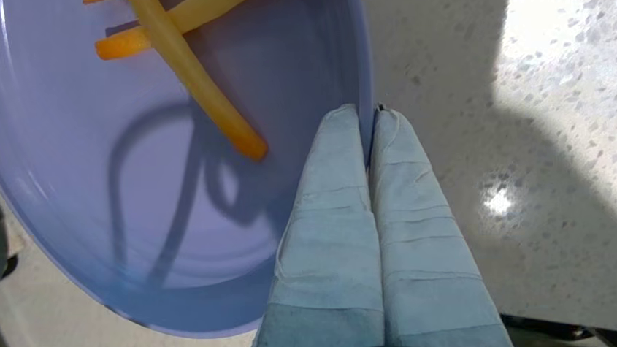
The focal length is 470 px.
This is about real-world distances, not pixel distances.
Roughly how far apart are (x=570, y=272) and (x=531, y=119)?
8.2 cm

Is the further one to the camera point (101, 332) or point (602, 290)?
point (101, 332)

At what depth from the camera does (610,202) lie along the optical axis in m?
0.201

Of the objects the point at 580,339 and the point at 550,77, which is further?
the point at 580,339

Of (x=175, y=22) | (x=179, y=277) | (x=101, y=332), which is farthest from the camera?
(x=101, y=332)

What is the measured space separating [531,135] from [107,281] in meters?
0.188

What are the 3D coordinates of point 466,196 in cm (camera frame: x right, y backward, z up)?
(7.3, -21.7, -1.0)

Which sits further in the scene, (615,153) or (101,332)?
(101,332)

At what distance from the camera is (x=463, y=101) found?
0.196 meters

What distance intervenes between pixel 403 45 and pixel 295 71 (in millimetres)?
54

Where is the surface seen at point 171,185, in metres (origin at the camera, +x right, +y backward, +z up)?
(-0.057, -0.198, -0.005)

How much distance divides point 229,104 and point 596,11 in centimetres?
13.9

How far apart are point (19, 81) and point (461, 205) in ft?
0.674

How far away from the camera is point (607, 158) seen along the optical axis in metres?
0.192

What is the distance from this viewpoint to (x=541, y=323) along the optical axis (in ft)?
0.792

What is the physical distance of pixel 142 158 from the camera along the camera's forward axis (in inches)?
7.91

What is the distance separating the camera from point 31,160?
0.207 m

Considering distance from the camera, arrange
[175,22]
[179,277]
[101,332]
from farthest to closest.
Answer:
[101,332] > [179,277] > [175,22]

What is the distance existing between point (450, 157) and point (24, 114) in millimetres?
189

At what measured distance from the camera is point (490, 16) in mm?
178

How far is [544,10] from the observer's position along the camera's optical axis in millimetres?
172

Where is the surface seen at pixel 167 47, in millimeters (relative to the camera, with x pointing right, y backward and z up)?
(-47, -155, 42)

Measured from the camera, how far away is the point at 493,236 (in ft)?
0.731
